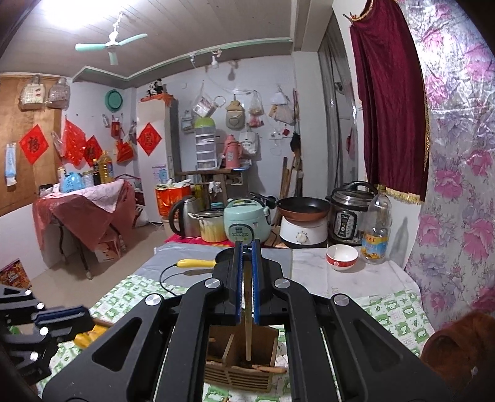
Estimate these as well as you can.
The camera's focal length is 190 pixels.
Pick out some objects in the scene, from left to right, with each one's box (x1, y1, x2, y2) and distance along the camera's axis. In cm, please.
clear plastic oil bottle: [98, 151, 115, 184]; 143.4 cm
stainless steel electric kettle: [169, 195, 201, 238]; 101.1 cm
yellow pot: [188, 210, 227, 243]; 91.8 cm
mint green rice cooker: [224, 198, 271, 244]; 81.0 cm
brown frying pan: [277, 197, 331, 222]; 90.8 cm
white electric cooker: [279, 217, 328, 248]; 78.8 cm
red and white bowl: [326, 244, 358, 271]; 58.0 cm
black electric pressure cooker: [326, 181, 377, 246]; 74.5 cm
clear plastic oil bottle: [360, 185, 392, 264]; 55.7 cm

